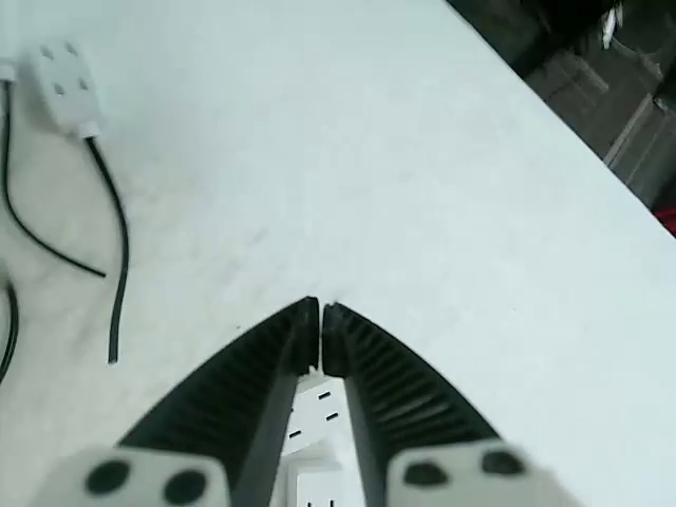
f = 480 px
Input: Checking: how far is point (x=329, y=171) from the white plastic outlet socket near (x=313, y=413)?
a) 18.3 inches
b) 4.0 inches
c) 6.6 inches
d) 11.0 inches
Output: c) 6.6 inches
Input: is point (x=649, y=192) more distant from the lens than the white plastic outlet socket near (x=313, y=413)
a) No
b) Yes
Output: b) Yes
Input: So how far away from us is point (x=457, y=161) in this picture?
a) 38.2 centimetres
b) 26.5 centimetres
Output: a) 38.2 centimetres
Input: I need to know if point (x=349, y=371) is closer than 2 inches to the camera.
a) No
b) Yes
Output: a) No
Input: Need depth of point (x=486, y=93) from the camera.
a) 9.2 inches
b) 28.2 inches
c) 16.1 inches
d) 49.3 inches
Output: c) 16.1 inches
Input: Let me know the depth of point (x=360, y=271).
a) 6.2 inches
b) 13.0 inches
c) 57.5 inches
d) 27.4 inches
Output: b) 13.0 inches
